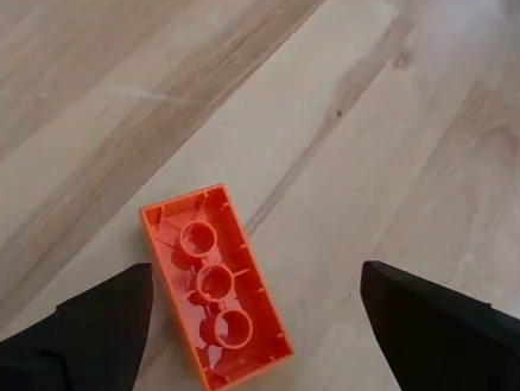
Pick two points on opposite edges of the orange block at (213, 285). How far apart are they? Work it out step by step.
Actual size ~ 6.4 cm
Edge pixels: (177, 197), (251, 377)
Apparent size = sqrt((251 - 177)**2 + (377 - 197)**2) = 195 px
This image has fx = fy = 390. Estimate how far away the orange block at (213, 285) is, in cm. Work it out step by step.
Depth = focal length * actual size / apparent size = 390 * 6.4 / 195 = 12.8 cm
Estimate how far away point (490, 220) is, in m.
0.191
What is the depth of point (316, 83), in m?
0.193
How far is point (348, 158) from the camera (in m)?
0.183
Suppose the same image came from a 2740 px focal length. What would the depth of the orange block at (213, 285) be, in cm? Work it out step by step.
Depth = focal length * actual size / apparent size = 2740 * 6.4 / 195 = 89.9 cm
